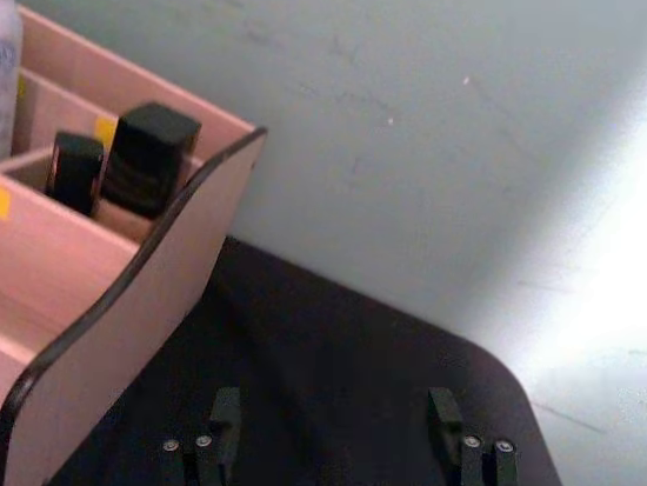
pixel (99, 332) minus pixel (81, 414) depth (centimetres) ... -3
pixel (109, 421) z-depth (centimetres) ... 23
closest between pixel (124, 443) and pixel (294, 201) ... pixel (124, 443)
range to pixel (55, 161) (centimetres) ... 20
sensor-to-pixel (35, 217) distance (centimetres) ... 19
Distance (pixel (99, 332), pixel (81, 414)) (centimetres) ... 6
